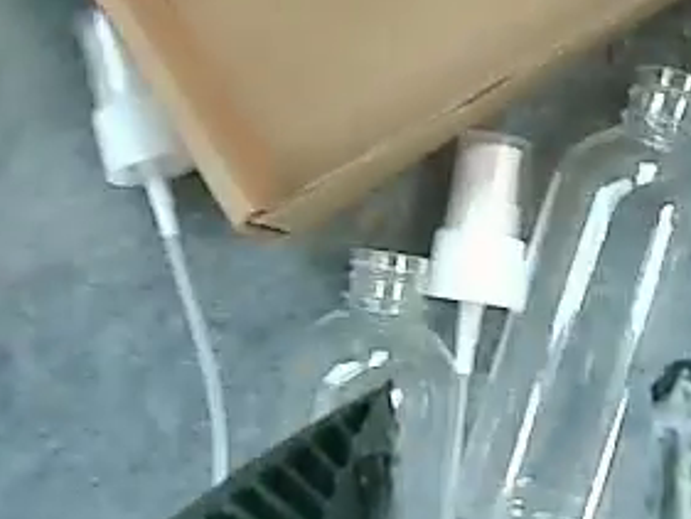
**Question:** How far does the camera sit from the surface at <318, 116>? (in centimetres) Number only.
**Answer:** 28.3

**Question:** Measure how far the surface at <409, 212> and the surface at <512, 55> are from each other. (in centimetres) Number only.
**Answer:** 4.7

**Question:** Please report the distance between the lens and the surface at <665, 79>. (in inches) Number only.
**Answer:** 9.6

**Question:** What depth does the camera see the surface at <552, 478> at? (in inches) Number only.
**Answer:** 10.7

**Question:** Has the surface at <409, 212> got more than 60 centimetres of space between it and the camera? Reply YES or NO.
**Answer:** NO

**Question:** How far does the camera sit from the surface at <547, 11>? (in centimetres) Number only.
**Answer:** 27.1

